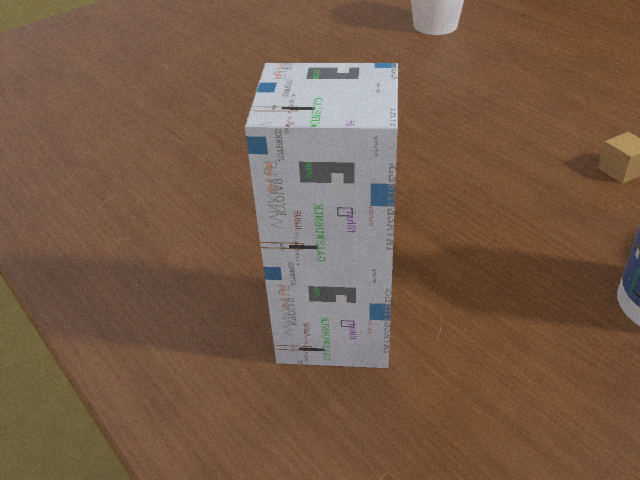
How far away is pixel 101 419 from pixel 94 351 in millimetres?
60

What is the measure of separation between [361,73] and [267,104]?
59 mm

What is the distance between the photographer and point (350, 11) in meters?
0.912

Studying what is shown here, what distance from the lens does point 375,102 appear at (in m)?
0.356

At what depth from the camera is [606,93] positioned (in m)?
0.723

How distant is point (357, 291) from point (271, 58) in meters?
0.480

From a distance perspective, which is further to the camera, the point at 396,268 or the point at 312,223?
the point at 396,268

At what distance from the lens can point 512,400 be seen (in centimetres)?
43.8

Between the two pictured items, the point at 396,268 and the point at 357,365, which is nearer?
the point at 357,365

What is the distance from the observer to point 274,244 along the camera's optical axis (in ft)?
1.298

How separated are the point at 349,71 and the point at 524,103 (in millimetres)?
389

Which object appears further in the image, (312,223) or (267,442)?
(267,442)

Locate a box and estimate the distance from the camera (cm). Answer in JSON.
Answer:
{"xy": [326, 207], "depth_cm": 37.4}

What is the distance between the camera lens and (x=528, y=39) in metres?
0.826

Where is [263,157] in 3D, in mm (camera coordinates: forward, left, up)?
(356, 29, 43)

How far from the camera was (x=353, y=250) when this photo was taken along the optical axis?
393mm

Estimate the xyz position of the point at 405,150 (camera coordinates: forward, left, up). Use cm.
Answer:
(65.8, -8.3, 8.6)

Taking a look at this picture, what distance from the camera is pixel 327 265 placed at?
40.3 cm
